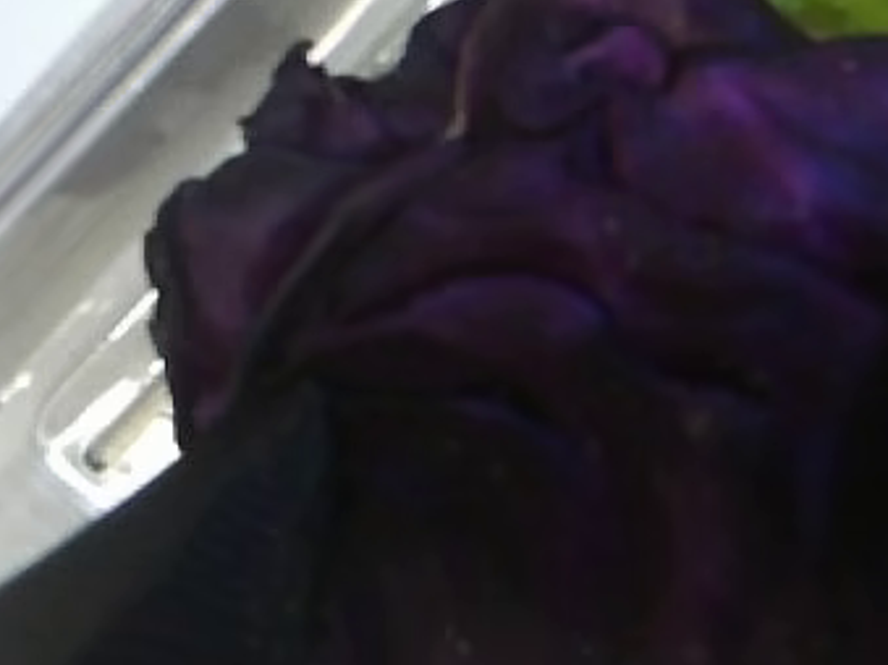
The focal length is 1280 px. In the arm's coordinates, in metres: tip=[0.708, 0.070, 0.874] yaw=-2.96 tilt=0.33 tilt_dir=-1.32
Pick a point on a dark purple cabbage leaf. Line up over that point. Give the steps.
Dark purple cabbage leaf: at (640, 263)
Where the gripper would land: (626, 471)
Offset right in the picture ≈ 0.002 m
Offset up in the picture ≈ 0.021 m
Picture right, in the arm's axes = (cos(yaw), sin(yaw)) = (cos(-2.96), sin(-2.96)) = (-0.984, -0.181)
Picture up, in the arm's axes = (-sin(yaw), cos(yaw)) = (0.181, -0.984)
Move = offset right × picture right + offset up × picture up = 0.002 × (-0.984, -0.181) + 0.021 × (0.181, -0.984) = (0.002, -0.021) m
New position = tip + move = (0.708, 0.070) + (0.002, -0.021) = (0.710, 0.049) m
Distance to move = √(0.002² + (-0.021)²) = 0.021 m
Lined up before moving (within 0.02 m)? 0.021 ≥ 0.02, so no
